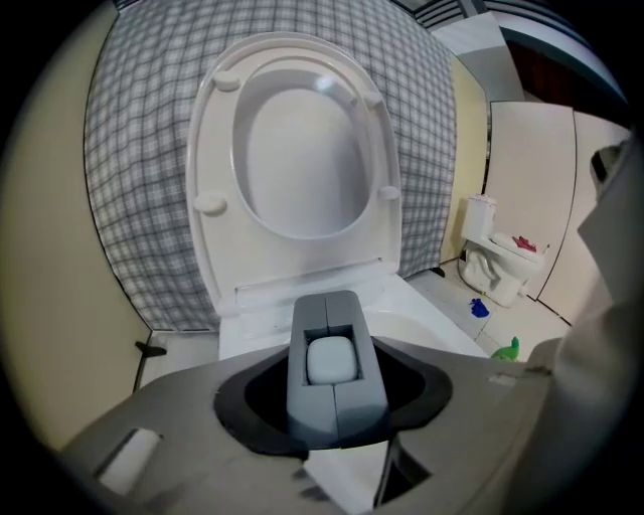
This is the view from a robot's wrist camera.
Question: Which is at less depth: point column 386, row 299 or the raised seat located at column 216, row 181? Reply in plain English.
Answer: Measured from the camera, the closer of point column 386, row 299 and the raised seat located at column 216, row 181 is the raised seat located at column 216, row 181.

